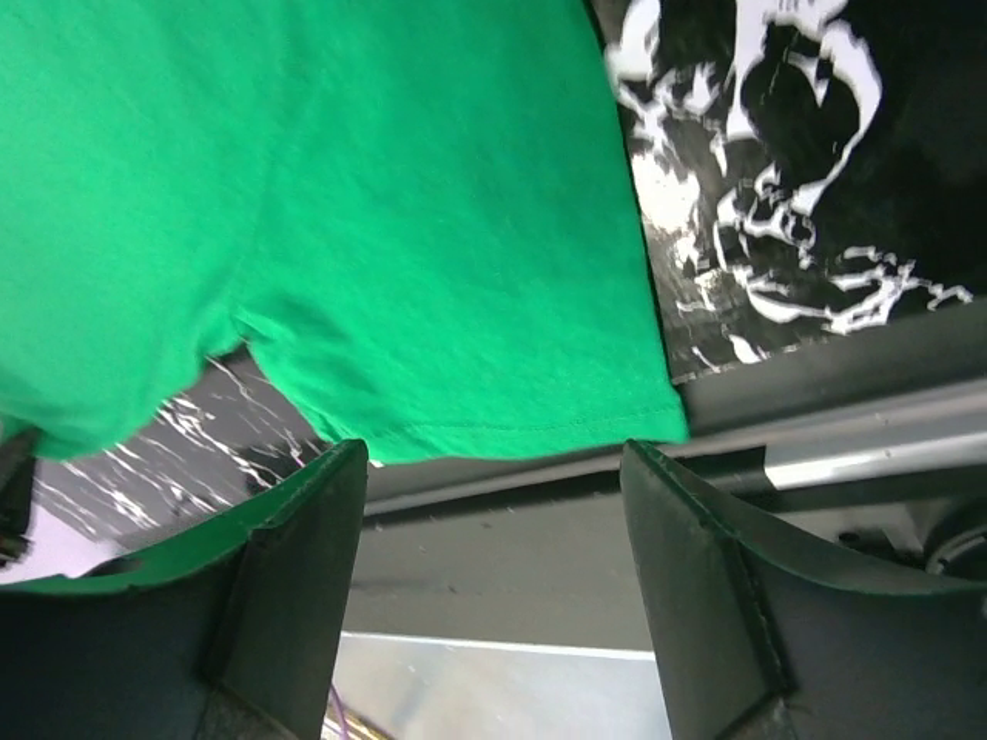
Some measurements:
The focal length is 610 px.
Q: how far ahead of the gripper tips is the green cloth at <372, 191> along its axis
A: Approximately 0.075 meters.
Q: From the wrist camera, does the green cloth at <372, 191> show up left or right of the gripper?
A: Left.
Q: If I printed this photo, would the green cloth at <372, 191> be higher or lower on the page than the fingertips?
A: Higher.
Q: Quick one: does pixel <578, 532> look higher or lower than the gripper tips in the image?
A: Lower.
